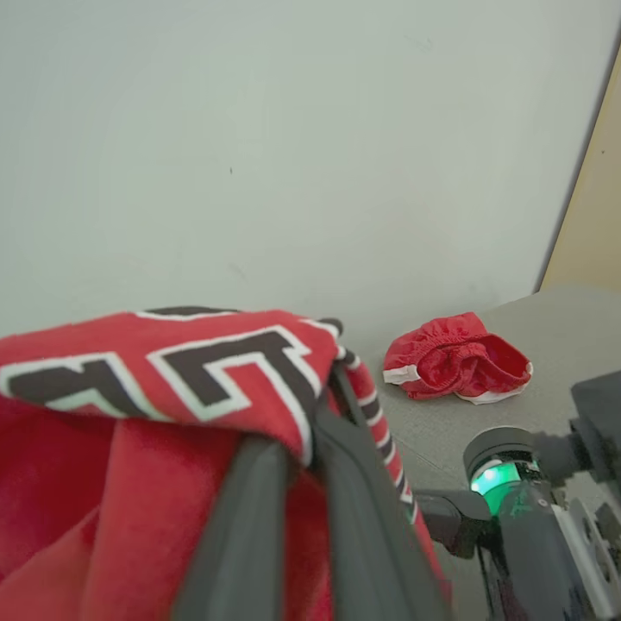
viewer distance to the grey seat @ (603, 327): 78 centimeters
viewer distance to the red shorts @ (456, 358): 54 centimeters
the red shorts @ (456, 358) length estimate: 18 centimeters
